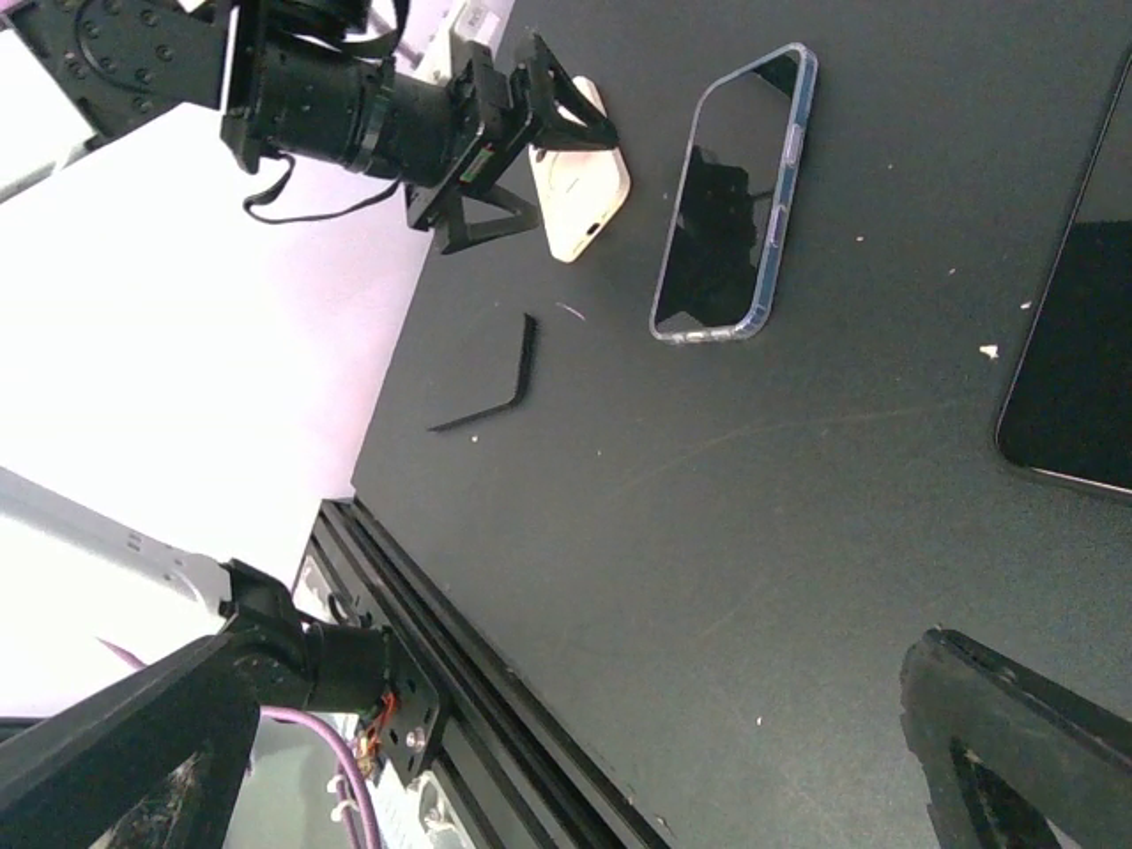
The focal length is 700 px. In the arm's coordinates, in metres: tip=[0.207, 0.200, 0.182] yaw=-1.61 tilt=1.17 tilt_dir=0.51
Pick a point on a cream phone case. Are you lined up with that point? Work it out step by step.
Cream phone case: pixel (584, 186)
Spot straight below the gripper: (1066, 718)
Offset right in the picture ≈ -0.196 m
Offset up in the picture ≈ 0.349 m
Picture right, in the arm's axes = (cos(yaw), sin(yaw)) = (cos(-1.61), sin(-1.61)) = (-0.039, -0.999)
Picture up, in the arm's axes = (-sin(yaw), cos(yaw)) = (0.999, -0.039)
Move = offset right * picture right + offset up * picture up = -0.196 * (-0.039, -0.999) + 0.349 * (0.999, -0.039) = (0.356, 0.182) m
Target = tip + move = (0.207, 0.200) + (0.356, 0.182) = (0.563, 0.382) m
Length of the move = sqrt(0.356^2 + 0.182^2) = 0.400 m
Lined up (within 0.02 m)? 0.400 >= 0.02, so no
